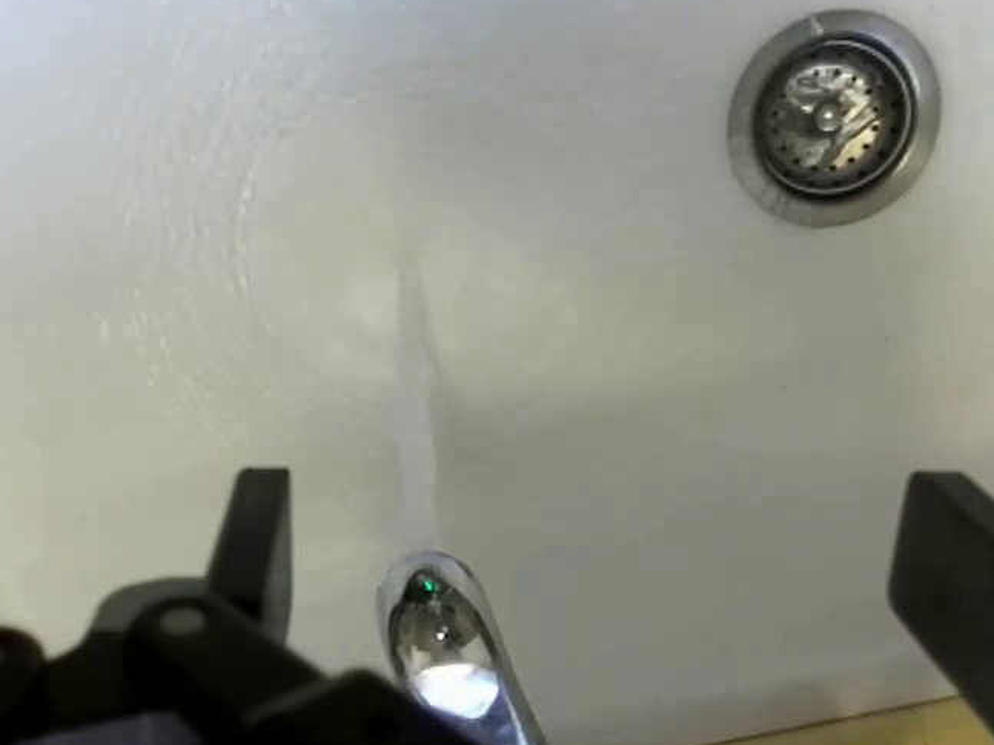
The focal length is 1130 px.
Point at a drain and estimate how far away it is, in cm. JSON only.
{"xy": [836, 106], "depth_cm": 59.7}
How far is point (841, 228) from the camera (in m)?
0.61
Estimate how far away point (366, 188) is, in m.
0.61
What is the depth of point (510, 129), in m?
0.60
